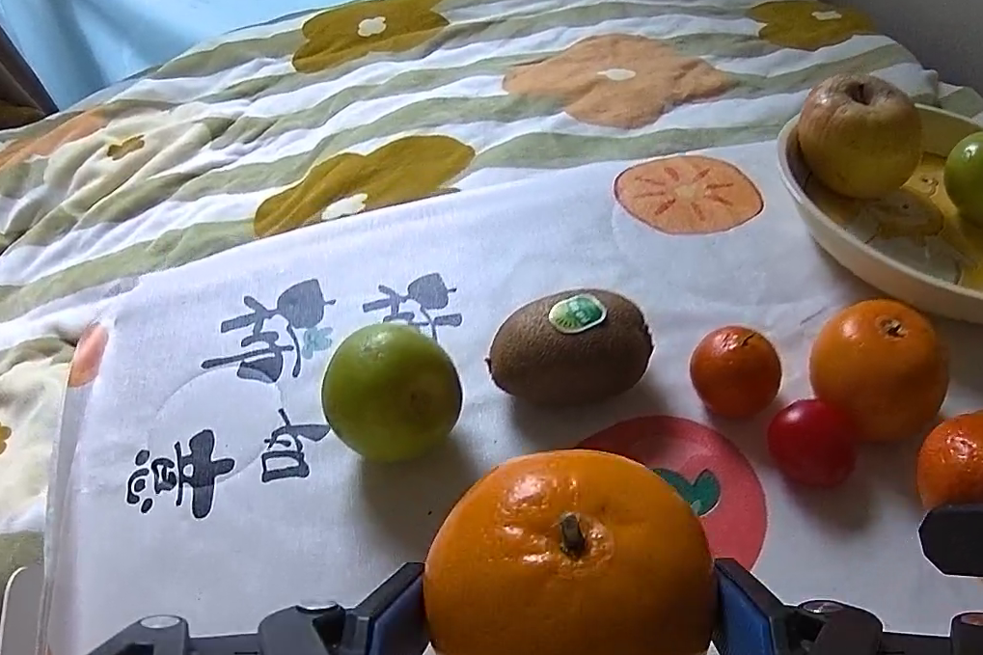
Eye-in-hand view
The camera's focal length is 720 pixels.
1. Which way, left or right, should the view swing so the shot moves off the big orange at (x=570, y=590) and onto the green apple at (x=388, y=386)?
left
2. Which way would you flick the green apple at (x=388, y=386), right or left from the camera's view, to shrink its gap to the big orange at (x=570, y=590)?
right
